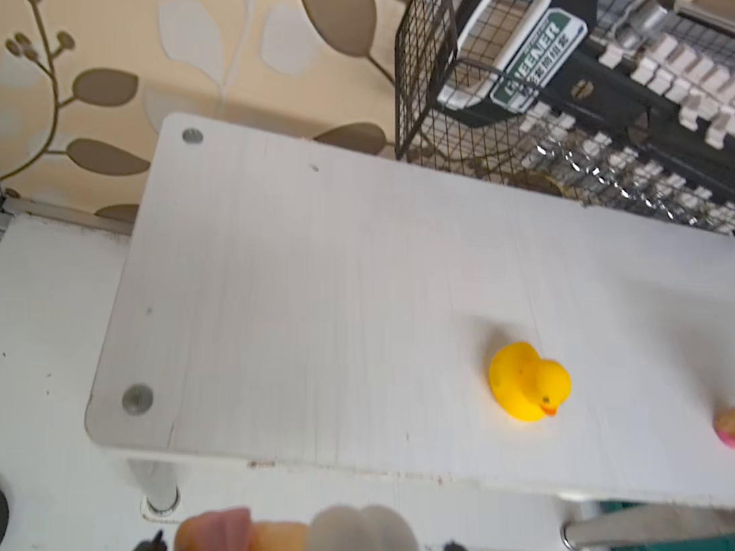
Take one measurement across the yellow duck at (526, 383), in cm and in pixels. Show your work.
Real size ≈ 3.1 cm
Edges: (507, 412), (543, 358)
Size in pixels = sqrt((543 - 507)^2 + (412 - 358)^2) = 65 px
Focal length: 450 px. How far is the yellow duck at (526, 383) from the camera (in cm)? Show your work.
Depth = focal length * real size / size in pixels = 450 * 3.1 / 65 = 21.5 cm
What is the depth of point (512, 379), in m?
0.231
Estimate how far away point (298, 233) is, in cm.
25.9
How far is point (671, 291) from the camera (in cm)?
30.9
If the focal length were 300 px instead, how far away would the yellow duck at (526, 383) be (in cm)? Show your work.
Depth = focal length * real size / size in pixels = 300 * 3.1 / 65 = 14.3 cm
